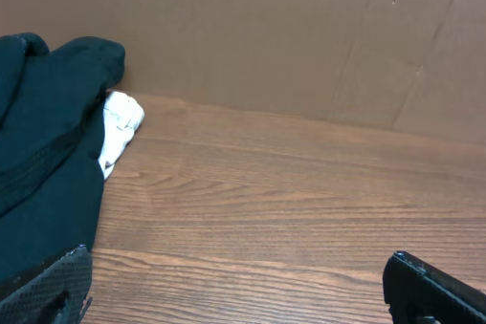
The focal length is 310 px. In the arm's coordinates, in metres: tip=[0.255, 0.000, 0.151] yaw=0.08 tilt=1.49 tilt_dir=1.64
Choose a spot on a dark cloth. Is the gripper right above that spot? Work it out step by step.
Dark cloth: at (19, 94)
Going straight down, the gripper lands: below the picture
Gap right in the picture ~ -0.232 m
Gap up in the picture ~ 0.255 m
Picture right, in the arm's axes = (cos(yaw), sin(yaw)) = (cos(0.08), sin(0.08)) = (0.997, 0.080)
Picture up, in the arm's axes = (-sin(yaw), cos(yaw)) = (-0.080, 0.997)
Move = gap right * picture right + gap up * picture up = -0.232 * (0.997, 0.080) + 0.255 * (-0.080, 0.997) = (-0.252, 0.236) m
Goal = tip + move = (0.255, 0.000) + (-0.252, 0.236) = (0.003, 0.236) m
Distance to move = sqrt((-0.252)**2 + 0.236**2) = 0.345 m
Lined up (within 0.02 m)? 0.345 >= 0.02, so no
